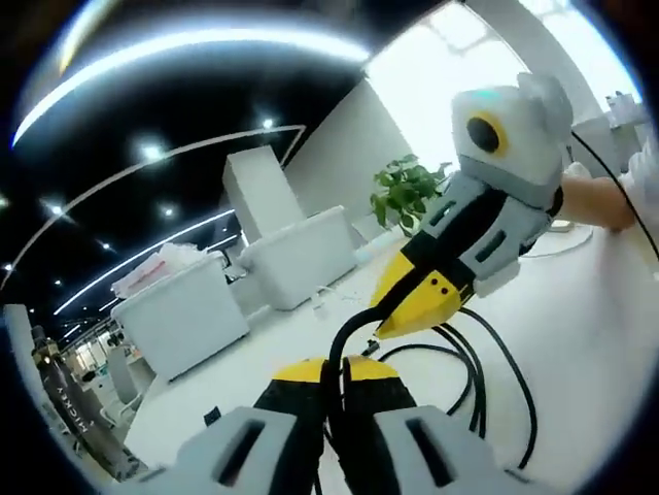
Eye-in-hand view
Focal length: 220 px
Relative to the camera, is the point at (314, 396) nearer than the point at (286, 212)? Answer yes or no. yes
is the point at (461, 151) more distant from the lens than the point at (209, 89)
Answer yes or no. no
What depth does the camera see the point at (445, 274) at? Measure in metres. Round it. roughly 0.1 m
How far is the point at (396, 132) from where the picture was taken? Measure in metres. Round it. roughly 2.4 m
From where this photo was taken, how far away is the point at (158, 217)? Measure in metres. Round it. roughly 3.2 m
